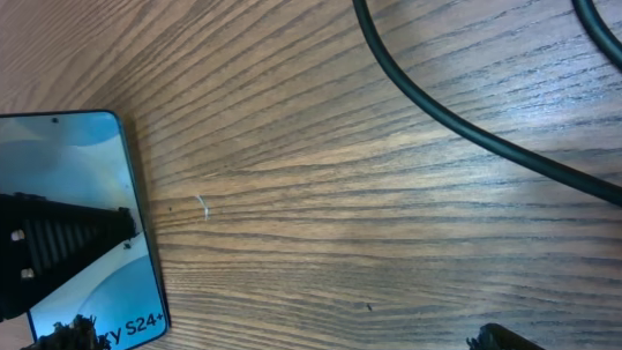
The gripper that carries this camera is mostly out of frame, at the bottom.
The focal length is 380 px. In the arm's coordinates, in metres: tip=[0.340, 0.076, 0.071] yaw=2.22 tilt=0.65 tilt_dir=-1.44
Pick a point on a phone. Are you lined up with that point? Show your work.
Phone: at (57, 153)
Going straight down, the gripper lands at: (399, 265)
Gap right in the image: about -0.189 m
Gap up in the image: about 0.047 m
Image right, in the arm's axes = (cos(yaw), sin(yaw)) = (cos(2.22), sin(2.22)) = (-0.605, 0.797)
Image up, in the arm's axes = (-sin(yaw), cos(yaw)) = (-0.797, -0.605)
Move = gap right * image right + gap up * image up = -0.189 * (-0.605, 0.797) + 0.047 * (-0.797, -0.605) = (0.077, -0.179) m
Target = tip + move = (0.340, 0.076) + (0.077, -0.179) = (0.417, -0.103) m
Length of the move = sqrt(0.077^2 + (-0.179)^2) = 0.195 m
Lined up (within 0.02 m)? 0.195 >= 0.02, so no
